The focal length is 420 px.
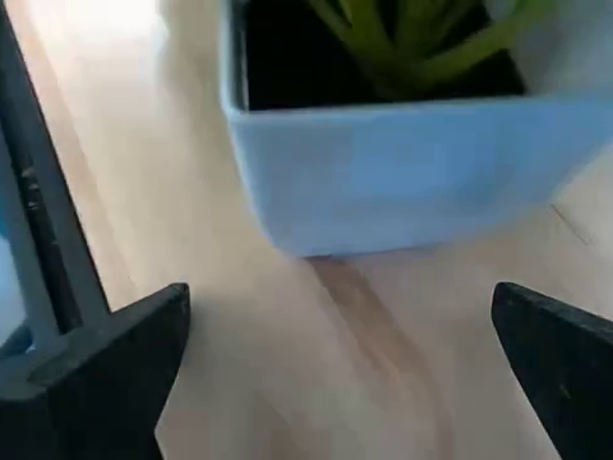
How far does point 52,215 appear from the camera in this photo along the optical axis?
0.124 m

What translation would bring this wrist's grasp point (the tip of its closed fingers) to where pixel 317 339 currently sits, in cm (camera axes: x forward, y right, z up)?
(0.3, -0.9, -1.2)

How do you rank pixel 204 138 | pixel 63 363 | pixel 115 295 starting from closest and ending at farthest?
pixel 63 363 → pixel 115 295 → pixel 204 138

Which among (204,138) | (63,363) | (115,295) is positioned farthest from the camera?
(204,138)

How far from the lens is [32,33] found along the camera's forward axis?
15.9 centimetres

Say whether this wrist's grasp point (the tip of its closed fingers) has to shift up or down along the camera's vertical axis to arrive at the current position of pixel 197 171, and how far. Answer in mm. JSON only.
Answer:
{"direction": "up", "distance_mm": 37}

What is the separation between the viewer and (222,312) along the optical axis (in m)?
0.114

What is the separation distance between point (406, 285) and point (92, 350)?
83 mm

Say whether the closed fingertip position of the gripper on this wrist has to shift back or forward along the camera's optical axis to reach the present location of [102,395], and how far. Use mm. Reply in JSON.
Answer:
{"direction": "back", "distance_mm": 42}

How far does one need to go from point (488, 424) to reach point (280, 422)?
0.053 m

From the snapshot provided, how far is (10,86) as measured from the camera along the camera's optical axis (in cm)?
14.5

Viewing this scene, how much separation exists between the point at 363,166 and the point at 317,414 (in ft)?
0.210

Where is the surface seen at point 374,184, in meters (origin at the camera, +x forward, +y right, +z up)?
(0.087, 0.014, 0.010)

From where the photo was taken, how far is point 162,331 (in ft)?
0.286

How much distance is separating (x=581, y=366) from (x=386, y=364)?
0.151 feet

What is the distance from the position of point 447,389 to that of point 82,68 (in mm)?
163

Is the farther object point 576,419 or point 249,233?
point 249,233

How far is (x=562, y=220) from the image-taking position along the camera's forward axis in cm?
12.9

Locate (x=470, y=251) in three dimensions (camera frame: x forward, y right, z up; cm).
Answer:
(12.4, 5.0, -0.6)

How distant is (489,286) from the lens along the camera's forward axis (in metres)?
0.119

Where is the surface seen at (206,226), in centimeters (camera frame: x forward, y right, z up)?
(12.5, -3.0, 0.1)

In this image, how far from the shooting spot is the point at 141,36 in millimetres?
160

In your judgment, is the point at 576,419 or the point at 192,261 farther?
the point at 192,261

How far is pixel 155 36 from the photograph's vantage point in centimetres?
16.1

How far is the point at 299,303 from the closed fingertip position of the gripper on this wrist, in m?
0.016

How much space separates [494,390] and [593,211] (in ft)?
0.226

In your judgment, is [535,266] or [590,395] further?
[535,266]
